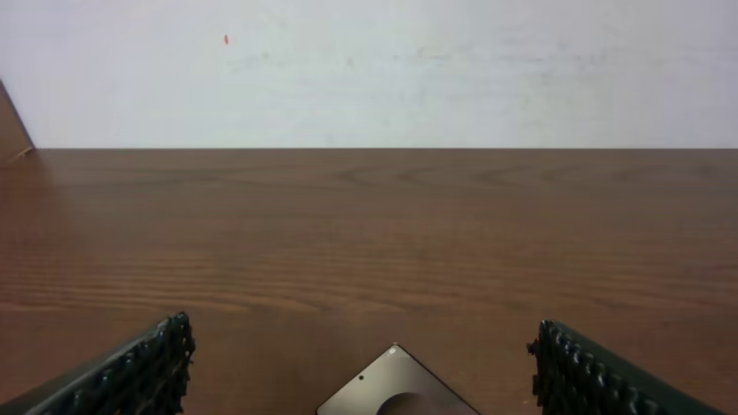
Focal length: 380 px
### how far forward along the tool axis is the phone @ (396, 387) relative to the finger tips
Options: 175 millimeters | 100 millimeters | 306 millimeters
100 millimeters

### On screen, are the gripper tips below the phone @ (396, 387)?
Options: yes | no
no

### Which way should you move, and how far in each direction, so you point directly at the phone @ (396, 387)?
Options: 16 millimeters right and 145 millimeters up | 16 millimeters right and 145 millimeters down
16 millimeters right and 145 millimeters down

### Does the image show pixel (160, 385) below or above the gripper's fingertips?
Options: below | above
below

